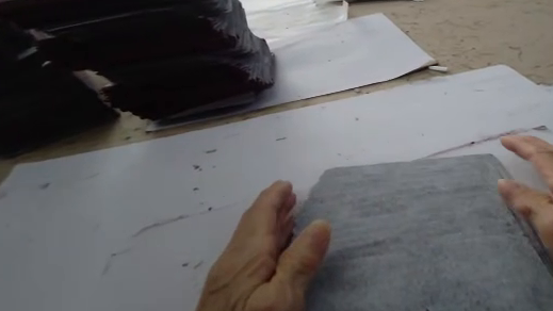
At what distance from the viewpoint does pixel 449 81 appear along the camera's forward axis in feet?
1.236

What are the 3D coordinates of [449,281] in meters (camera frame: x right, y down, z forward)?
(0.103, 0.099, 0.215)

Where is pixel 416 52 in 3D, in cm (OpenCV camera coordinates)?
(19.5, -19.2, 44.2)

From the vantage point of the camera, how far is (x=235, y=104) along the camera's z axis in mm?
465

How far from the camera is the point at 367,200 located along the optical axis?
0.286 m

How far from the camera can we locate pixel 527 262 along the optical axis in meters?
0.205

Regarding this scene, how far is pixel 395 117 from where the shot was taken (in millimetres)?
360

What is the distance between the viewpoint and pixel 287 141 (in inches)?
15.23

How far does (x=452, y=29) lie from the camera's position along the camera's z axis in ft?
1.554

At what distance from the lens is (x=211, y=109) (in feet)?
1.539

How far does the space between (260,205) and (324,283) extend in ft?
0.244

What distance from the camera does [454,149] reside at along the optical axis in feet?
0.982

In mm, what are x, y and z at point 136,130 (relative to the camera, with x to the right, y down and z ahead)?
(-168, -47, 492)
